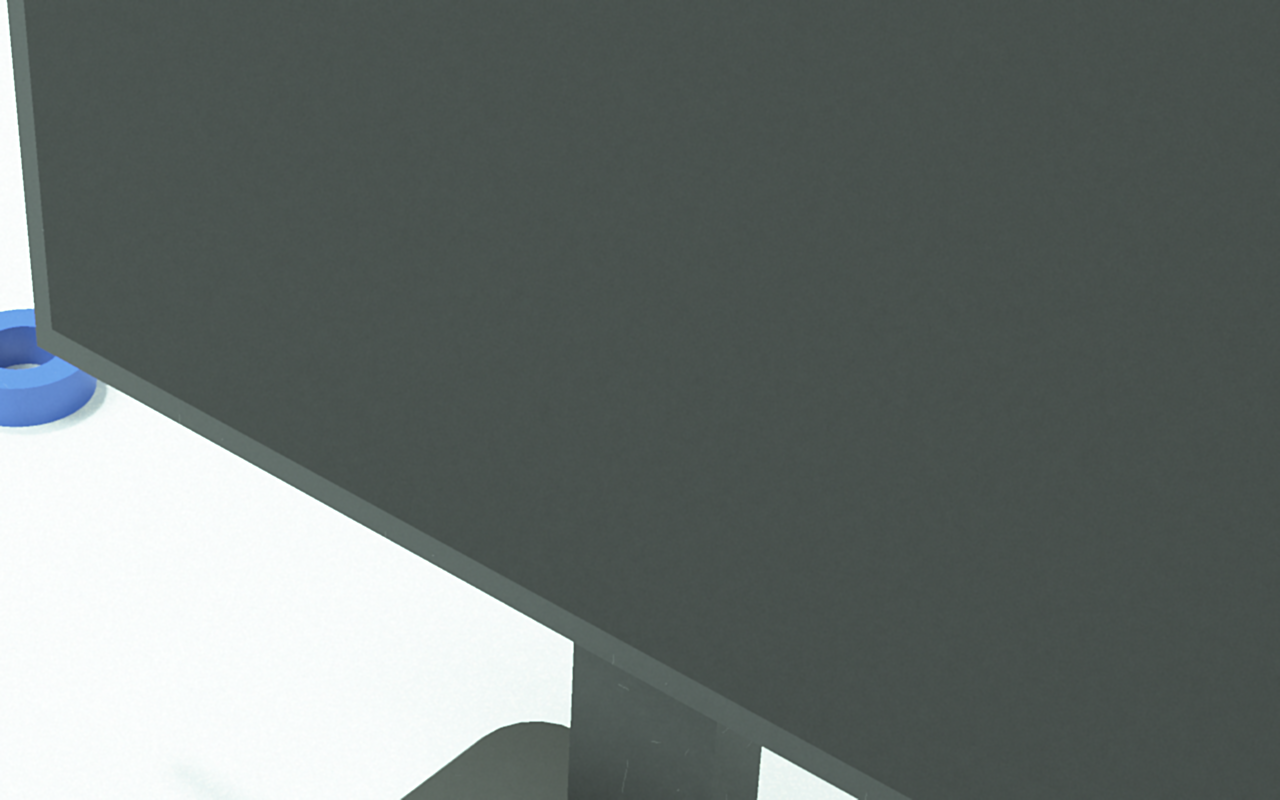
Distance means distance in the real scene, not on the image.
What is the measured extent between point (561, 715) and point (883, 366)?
0.350 meters

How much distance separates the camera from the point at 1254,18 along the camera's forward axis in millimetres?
637

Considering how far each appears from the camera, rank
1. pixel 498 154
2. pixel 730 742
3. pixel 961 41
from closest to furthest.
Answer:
pixel 961 41 → pixel 498 154 → pixel 730 742

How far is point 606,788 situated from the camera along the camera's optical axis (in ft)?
3.015

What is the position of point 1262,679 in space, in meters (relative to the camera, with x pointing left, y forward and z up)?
(-0.150, 0.716, -0.067)

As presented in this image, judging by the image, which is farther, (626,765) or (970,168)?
(626,765)

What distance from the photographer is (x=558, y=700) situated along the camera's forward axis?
1074 mm

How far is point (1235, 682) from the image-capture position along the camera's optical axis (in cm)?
72.2

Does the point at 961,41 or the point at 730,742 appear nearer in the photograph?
the point at 961,41

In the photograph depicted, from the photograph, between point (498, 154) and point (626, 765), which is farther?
point (626, 765)

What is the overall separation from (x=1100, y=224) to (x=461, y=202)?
210 millimetres

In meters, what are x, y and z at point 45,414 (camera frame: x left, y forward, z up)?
(0.240, 1.198, -0.006)

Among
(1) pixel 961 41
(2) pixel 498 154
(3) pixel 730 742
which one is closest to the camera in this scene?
(1) pixel 961 41

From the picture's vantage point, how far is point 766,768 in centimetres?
104.8

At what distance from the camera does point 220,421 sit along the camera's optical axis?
0.948 meters

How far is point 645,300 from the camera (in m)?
0.797

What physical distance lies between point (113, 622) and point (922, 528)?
1.410 feet

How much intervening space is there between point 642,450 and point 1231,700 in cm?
18.4

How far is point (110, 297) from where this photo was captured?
3.140ft

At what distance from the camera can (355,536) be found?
114.8cm

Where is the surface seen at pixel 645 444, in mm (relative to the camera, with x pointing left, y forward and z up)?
(-2, 822, -12)

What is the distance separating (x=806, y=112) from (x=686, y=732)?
229 millimetres

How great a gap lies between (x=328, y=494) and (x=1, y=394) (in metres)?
0.306
